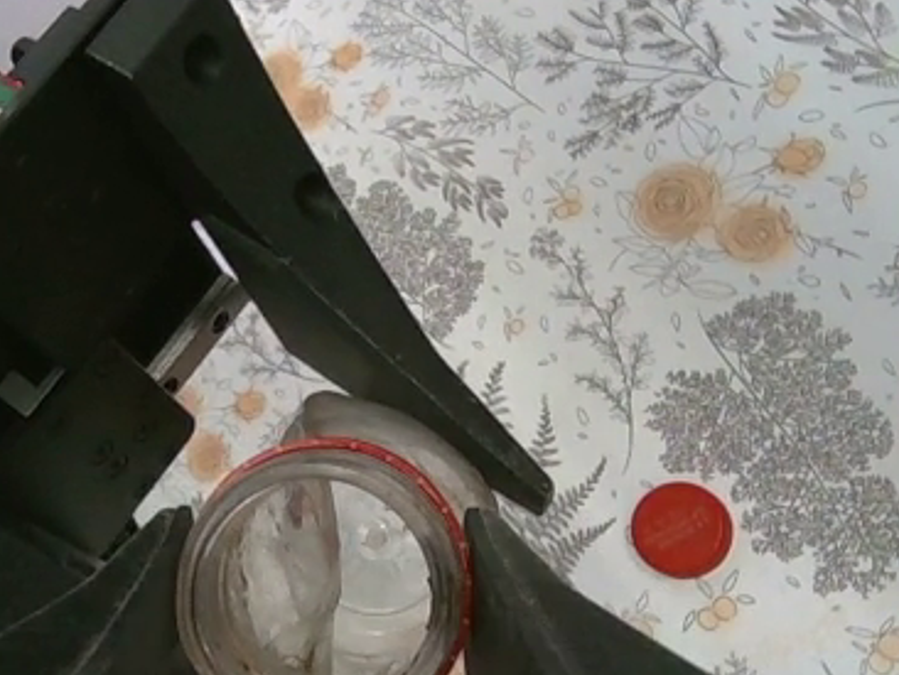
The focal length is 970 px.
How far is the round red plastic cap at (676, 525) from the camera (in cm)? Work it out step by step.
Real size: about 4.0 cm
Edge pixels: (646, 495), (717, 566)
Size in the image = sqrt((717 - 646)^2 + (566 - 495)^2) = 100 px
Depth = focal length * real size / size in the image = 970 * 4.0 / 100 = 38.8 cm
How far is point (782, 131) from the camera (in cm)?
43.2
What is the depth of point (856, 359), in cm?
39.1
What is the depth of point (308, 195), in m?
0.173
